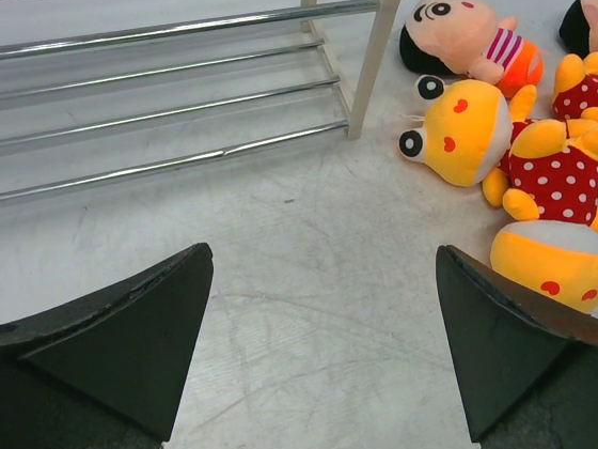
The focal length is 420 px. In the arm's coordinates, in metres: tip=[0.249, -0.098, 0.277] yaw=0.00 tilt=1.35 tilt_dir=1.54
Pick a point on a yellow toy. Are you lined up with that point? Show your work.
Yellow toy: at (553, 252)
Spot straight below the gripper: (294, 351)
Offset right in the picture ≈ 0.221 m
Offset up in the picture ≈ 0.079 m
Picture right, in the arm's axes = (cos(yaw), sin(yaw)) = (cos(0.00), sin(0.00)) = (1.000, 0.000)
Picture up, in the arm's axes = (-sin(yaw), cos(yaw)) = (0.000, 1.000)
Move = offset right · picture right + offset up · picture up = 0.221 · (1.000, 0.000) + 0.079 · (0.000, 1.000) = (0.221, 0.079) m
Target = tip + move = (0.249, -0.098) + (0.221, 0.079) = (0.470, -0.019) m
Distance to move = √(0.221² + 0.079²) = 0.235 m
Lined up (within 0.02 m)? 0.235 ≥ 0.02, so no
